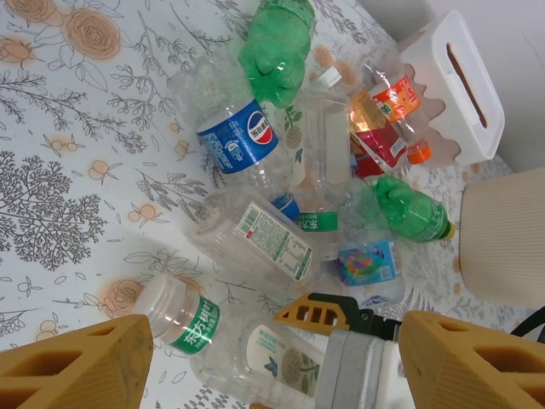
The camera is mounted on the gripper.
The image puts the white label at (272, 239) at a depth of 26 centimeters.
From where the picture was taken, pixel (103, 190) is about 25 centimeters away.
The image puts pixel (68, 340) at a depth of 7 centimeters.
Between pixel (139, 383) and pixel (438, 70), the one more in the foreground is pixel (139, 383).
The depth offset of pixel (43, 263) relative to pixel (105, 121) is -3 centimeters.
